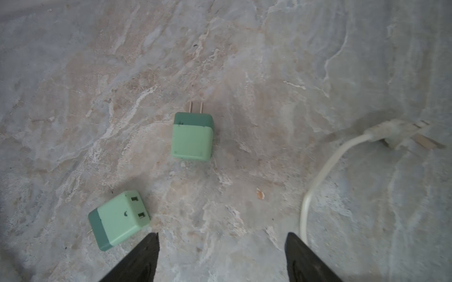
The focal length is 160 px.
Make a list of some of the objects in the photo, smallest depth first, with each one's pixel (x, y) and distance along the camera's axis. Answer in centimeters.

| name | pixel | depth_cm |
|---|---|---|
| white power cord | [395, 131] | 15.2 |
| green charger adapter | [112, 222] | 15.9 |
| green charger adapter | [192, 137] | 16.5 |

